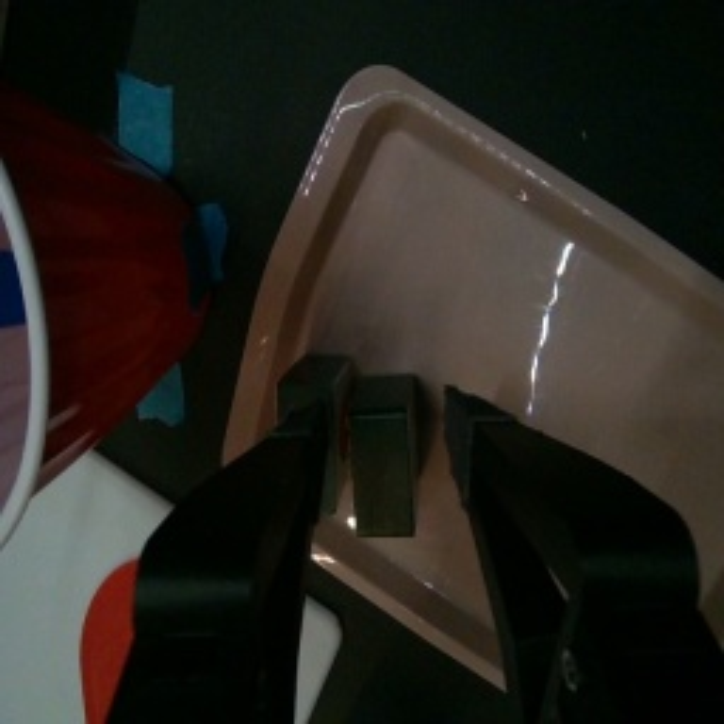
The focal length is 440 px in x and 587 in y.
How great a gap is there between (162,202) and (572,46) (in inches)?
6.08

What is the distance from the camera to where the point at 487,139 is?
160 mm

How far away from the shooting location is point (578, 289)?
172 millimetres

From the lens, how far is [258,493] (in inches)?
3.49

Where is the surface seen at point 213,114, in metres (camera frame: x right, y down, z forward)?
(-0.062, -0.077, 0.181)

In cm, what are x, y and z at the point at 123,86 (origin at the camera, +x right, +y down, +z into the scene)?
(-10.1, -8.7, 18.4)

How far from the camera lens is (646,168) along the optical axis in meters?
0.163

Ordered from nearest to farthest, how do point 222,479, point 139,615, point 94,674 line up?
point 139,615
point 222,479
point 94,674

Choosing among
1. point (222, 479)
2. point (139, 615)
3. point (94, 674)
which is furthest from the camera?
point (94, 674)

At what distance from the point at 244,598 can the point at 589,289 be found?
0.509ft

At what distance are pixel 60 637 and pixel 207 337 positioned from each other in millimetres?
148

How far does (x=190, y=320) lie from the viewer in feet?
0.567

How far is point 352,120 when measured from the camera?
0.163 metres

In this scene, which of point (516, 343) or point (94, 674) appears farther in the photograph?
point (94, 674)

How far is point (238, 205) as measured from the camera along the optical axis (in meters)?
0.185

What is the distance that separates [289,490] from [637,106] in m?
0.161

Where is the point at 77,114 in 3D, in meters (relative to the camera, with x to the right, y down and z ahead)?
(-0.124, -0.080, 0.188)

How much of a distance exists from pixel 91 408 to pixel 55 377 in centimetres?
2.1

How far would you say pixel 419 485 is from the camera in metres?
0.191

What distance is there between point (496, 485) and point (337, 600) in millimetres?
129

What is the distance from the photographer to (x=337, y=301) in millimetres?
185

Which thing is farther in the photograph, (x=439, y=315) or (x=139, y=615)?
(x=439, y=315)

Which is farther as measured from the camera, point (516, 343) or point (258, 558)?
point (516, 343)
